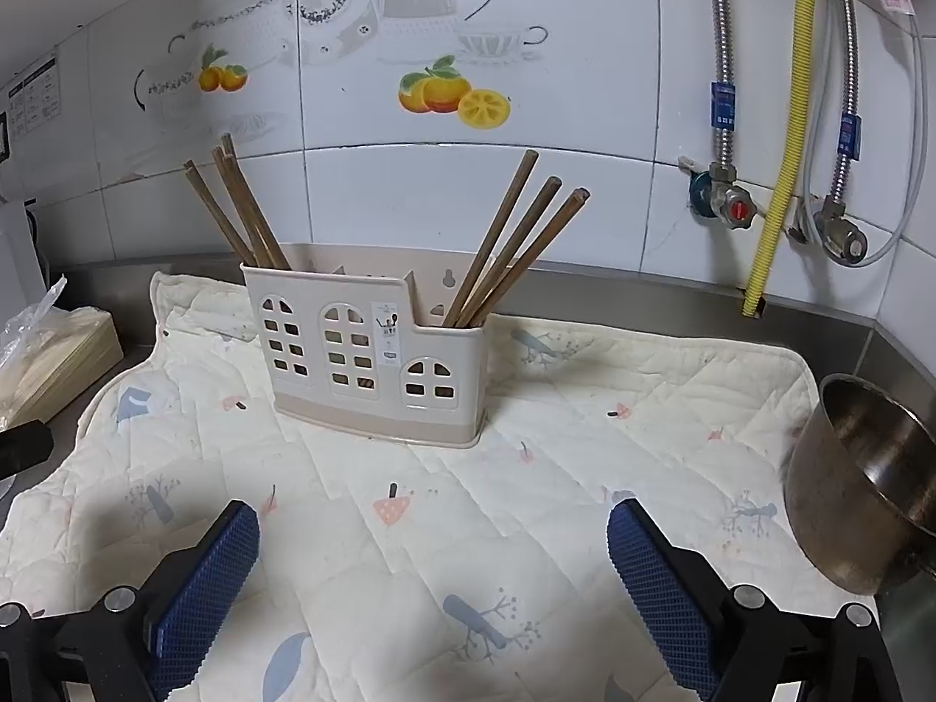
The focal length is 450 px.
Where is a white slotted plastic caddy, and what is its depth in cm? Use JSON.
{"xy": [359, 352], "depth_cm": 33.5}
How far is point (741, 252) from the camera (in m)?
0.353
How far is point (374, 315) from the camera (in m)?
0.312
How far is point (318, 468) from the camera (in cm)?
34.7
